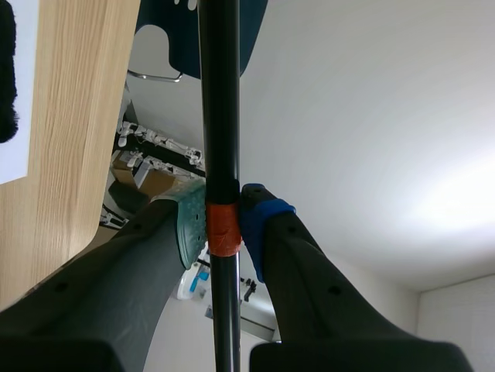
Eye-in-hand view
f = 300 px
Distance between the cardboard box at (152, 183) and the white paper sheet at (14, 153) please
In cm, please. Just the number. 210.5
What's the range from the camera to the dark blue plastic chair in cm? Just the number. 85.2
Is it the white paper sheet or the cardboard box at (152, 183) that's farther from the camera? cardboard box
